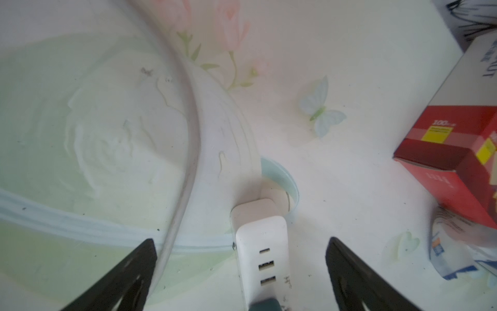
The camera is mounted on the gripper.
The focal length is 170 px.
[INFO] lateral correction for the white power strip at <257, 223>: Right.
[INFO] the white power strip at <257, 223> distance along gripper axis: 3.0 centimeters.
